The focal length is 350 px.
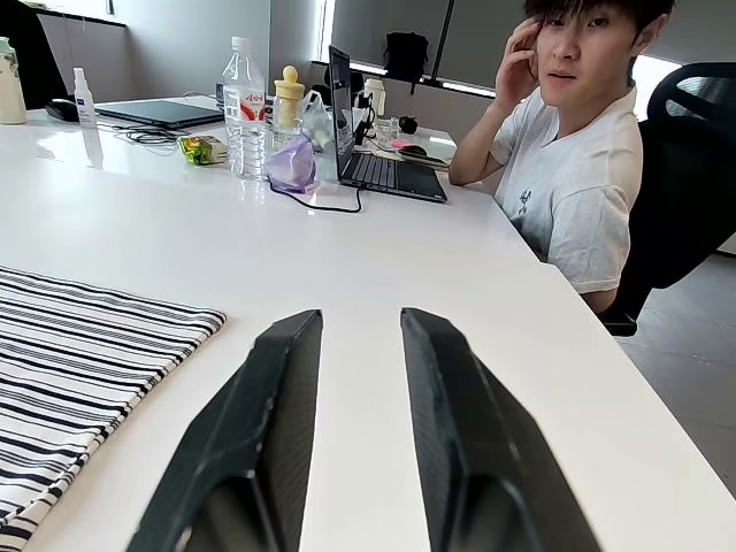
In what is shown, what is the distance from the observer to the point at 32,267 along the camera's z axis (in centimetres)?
32.4

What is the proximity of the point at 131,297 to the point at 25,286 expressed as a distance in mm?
85

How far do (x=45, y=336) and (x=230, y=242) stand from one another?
21.2 centimetres

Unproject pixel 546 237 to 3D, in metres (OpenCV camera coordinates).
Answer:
(0.350, -0.115, 0.675)

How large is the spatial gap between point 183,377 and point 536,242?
67.4 cm

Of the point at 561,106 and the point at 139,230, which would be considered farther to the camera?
the point at 561,106

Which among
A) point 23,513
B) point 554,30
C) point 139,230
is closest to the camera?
point 23,513

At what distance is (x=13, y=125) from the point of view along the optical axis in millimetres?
652

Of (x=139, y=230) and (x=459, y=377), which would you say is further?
(x=139, y=230)

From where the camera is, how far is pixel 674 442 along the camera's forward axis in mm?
295

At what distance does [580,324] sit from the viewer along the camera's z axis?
43.1cm

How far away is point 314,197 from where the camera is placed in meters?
0.631

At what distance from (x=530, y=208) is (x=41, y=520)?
790 mm

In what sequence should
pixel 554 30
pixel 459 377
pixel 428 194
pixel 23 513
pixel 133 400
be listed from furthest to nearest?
1. pixel 428 194
2. pixel 554 30
3. pixel 133 400
4. pixel 23 513
5. pixel 459 377

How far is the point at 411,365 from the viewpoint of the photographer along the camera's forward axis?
9.1 centimetres

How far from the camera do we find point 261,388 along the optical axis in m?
0.064

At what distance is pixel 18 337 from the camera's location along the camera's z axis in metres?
0.256

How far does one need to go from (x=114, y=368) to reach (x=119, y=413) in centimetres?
4.3

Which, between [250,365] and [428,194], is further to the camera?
[428,194]

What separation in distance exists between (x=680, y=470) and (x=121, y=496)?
0.389 m

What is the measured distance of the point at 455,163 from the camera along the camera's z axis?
89.3 cm

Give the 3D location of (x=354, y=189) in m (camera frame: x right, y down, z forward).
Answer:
(-0.023, -0.221, 0.714)

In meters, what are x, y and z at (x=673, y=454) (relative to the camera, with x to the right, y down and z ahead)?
(0.252, 0.129, 0.283)
